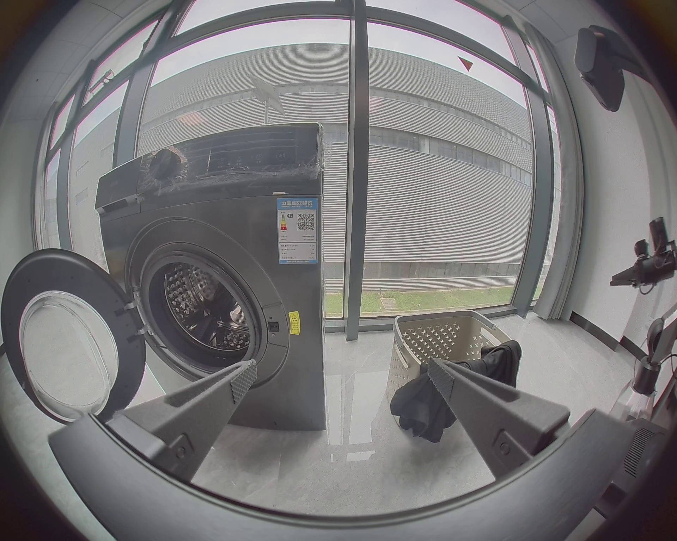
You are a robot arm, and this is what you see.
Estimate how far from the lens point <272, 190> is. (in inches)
~10.6 inches
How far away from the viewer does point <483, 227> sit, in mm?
~1002 millimeters
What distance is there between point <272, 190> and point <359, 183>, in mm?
~574 millimeters
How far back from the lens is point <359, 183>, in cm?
~74.7 centimeters
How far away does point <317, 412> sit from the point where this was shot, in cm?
~45.7 centimeters
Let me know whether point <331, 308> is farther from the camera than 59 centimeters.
yes
